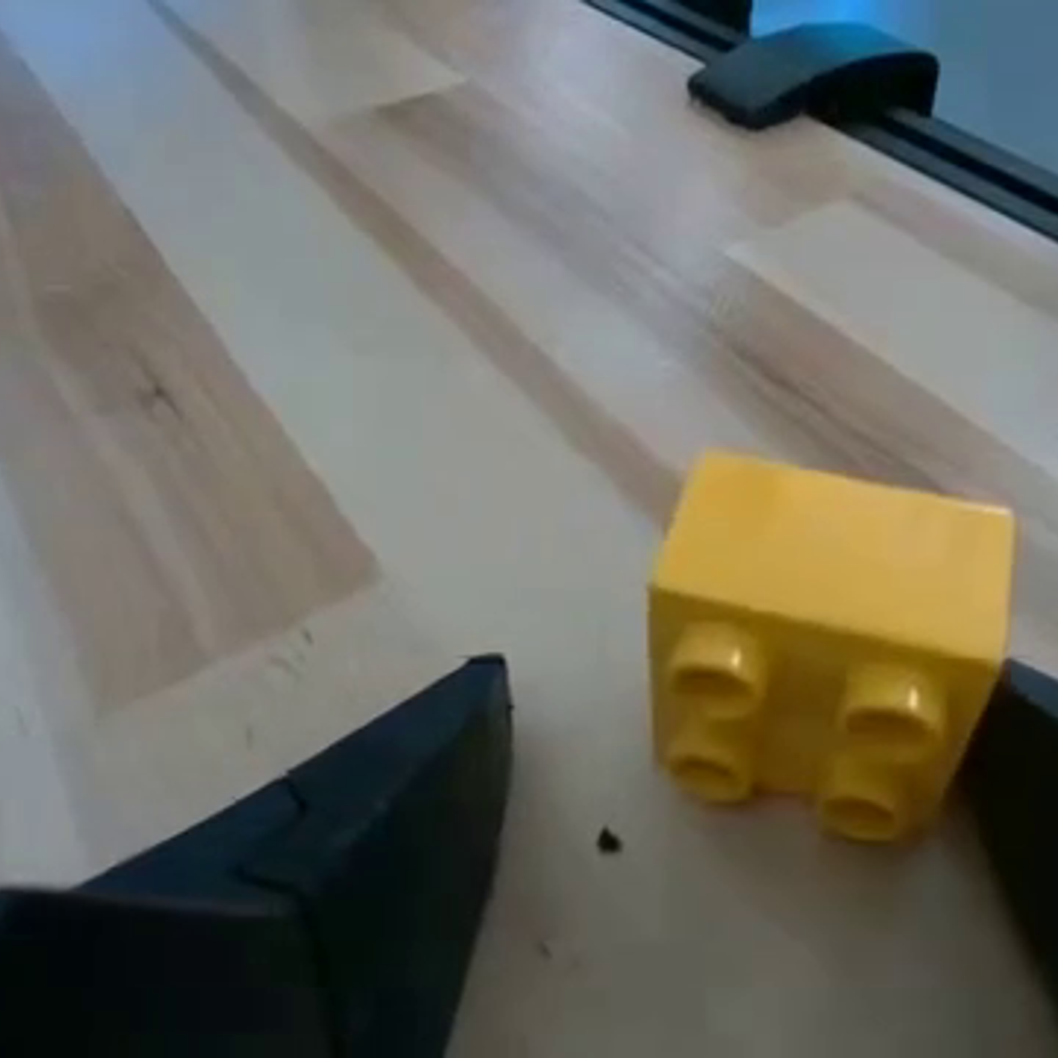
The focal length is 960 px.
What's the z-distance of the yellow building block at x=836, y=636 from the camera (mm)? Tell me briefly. Roughly 82 mm.
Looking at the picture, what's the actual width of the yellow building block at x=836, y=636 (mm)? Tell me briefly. Somewhere near 30 mm.
